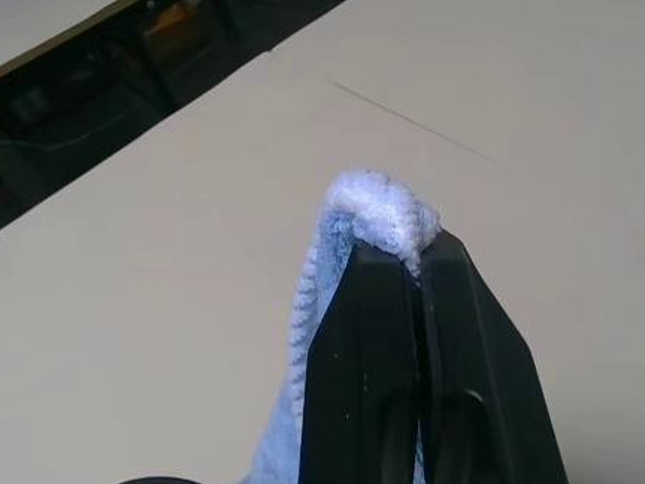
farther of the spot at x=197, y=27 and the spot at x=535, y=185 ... the spot at x=197, y=27
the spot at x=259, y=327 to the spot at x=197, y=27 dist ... 1.850 meters
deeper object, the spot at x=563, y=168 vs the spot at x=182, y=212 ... the spot at x=182, y=212
